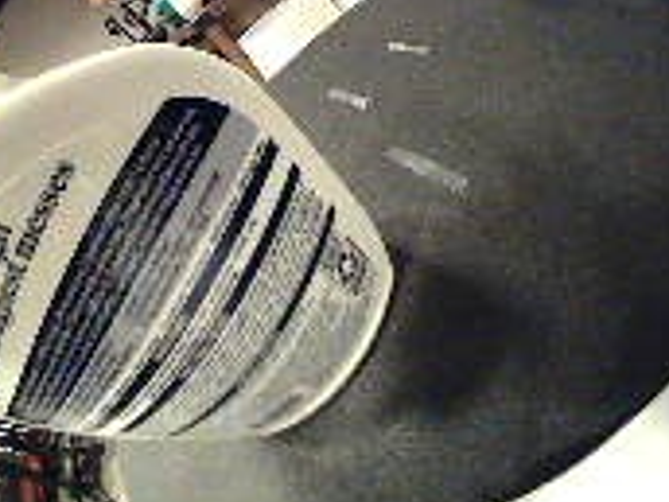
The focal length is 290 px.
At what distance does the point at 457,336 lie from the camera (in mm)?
104

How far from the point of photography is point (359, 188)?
0.159 m

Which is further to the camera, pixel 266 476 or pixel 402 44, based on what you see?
pixel 402 44

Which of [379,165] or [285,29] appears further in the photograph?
[285,29]

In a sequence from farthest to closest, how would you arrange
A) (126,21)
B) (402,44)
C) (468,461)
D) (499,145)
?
(126,21) > (402,44) > (499,145) > (468,461)

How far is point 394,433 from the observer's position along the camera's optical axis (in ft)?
0.320

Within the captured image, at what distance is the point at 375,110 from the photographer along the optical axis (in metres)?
0.183

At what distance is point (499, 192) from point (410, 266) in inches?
2.05

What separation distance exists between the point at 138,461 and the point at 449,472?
0.642 feet

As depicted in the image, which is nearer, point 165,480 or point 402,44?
point 165,480

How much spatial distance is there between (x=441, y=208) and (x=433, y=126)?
0.055 meters

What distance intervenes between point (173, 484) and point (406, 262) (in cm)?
18.1

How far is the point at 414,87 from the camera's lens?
176mm

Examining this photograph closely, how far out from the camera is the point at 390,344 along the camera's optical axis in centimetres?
11.5

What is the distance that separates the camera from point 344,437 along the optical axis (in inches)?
4.12

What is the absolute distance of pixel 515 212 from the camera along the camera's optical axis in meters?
0.114

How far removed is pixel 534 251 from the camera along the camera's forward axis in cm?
10.3

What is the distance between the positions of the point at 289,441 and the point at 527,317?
10.8cm

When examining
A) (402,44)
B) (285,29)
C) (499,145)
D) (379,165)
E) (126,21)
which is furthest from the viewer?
(126,21)

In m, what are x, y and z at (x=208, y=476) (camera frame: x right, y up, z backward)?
(-0.063, -0.119, -0.119)

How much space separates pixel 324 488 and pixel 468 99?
8.11 inches

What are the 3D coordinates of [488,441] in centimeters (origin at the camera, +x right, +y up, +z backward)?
(5.4, -6.3, -8.2)

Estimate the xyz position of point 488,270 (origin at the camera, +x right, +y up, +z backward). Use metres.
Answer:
(0.061, -0.007, -0.110)
